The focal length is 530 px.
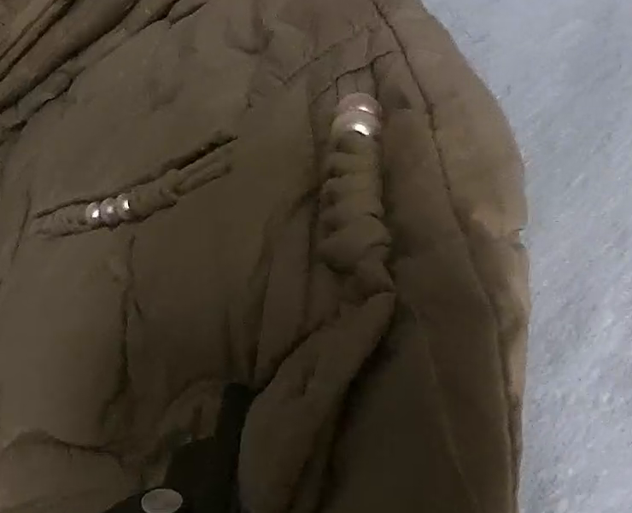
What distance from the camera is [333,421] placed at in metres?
0.081

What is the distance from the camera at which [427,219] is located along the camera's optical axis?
0.330 feet

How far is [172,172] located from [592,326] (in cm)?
14.4

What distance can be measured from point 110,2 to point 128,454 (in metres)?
0.305

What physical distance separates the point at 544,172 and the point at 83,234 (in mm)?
174

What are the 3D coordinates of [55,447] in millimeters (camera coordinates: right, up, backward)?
(-91, -67, -160)

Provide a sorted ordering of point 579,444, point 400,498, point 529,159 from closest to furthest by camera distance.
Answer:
1. point 400,498
2. point 579,444
3. point 529,159

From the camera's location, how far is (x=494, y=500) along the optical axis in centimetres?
6.6

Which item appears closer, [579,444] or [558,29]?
[579,444]

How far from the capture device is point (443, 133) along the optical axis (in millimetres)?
117

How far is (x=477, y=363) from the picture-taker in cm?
7.9

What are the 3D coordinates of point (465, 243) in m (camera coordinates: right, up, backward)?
(0.028, 0.002, -0.094)

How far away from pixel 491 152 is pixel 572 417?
7.0cm

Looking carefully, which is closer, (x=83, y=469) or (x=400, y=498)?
(x=400, y=498)

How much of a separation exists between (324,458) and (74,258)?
16.0 centimetres

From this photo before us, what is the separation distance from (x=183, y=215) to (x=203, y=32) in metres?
0.104

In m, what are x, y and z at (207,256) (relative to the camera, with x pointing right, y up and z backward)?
(-0.033, 0.000, -0.156)

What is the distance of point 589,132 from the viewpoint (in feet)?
0.465

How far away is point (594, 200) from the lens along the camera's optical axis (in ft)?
0.438

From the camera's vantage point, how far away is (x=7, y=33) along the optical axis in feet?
1.104

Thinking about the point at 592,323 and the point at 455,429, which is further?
the point at 592,323

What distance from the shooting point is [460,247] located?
93 millimetres

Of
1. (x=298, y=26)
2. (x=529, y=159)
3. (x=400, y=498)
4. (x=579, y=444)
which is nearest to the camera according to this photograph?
(x=400, y=498)
